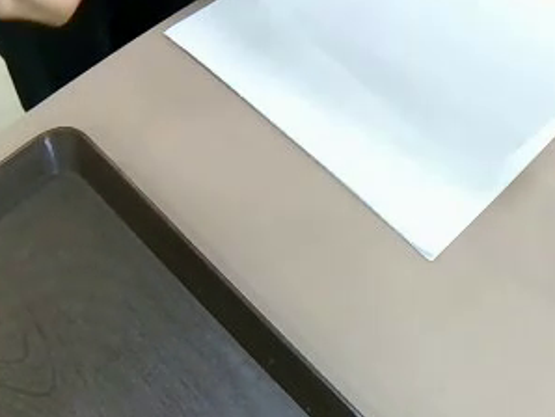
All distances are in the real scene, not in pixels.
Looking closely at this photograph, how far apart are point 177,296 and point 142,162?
116 millimetres

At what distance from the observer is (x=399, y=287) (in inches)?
18.34

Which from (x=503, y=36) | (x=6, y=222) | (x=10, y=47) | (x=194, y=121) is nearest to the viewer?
(x=503, y=36)

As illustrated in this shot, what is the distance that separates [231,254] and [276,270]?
0.034 metres

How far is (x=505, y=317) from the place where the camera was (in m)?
0.459

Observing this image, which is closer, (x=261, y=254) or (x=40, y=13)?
(x=261, y=254)

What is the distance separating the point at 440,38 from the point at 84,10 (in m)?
0.502

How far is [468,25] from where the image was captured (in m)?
0.403

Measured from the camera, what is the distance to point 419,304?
46.0cm

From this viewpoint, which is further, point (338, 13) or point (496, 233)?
point (496, 233)

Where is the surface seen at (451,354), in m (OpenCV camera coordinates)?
(0.119, 0.098, 0.442)

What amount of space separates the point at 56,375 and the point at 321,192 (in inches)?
9.05

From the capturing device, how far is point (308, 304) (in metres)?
0.456

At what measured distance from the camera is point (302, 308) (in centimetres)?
45.4

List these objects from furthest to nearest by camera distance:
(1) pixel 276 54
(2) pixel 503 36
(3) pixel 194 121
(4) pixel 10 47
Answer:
(4) pixel 10 47 → (1) pixel 276 54 → (3) pixel 194 121 → (2) pixel 503 36

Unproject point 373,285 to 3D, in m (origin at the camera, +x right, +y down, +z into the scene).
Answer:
(0.067, 0.053, 0.465)

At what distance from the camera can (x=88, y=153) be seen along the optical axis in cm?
48.1

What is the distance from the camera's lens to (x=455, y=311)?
18.06 inches

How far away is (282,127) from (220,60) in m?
0.086

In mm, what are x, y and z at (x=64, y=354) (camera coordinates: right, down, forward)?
(-142, 95, 424)

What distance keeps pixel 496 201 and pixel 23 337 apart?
36.2 cm

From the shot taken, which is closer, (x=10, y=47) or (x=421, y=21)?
(x=421, y=21)

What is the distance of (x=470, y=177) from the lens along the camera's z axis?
51.4 centimetres
